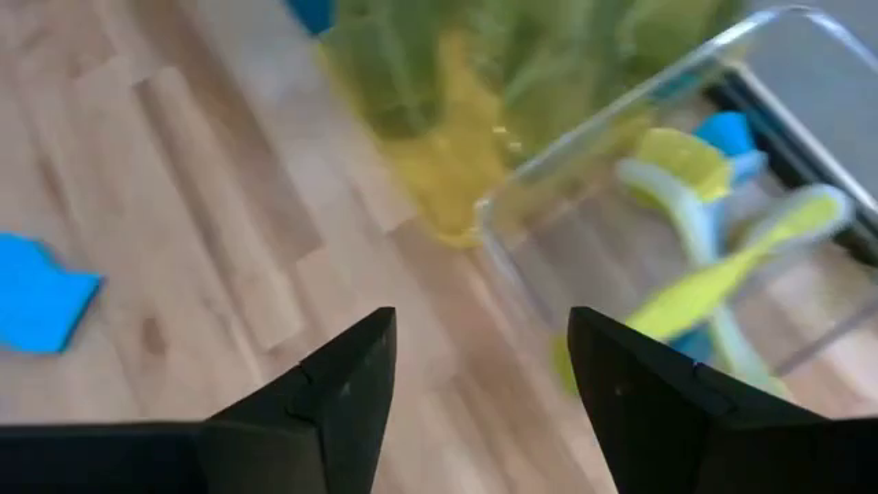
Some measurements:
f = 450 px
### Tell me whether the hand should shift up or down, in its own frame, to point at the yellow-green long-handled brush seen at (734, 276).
down

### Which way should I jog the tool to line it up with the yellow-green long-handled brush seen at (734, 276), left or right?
right

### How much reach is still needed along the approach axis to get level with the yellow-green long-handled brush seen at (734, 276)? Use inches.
3.9

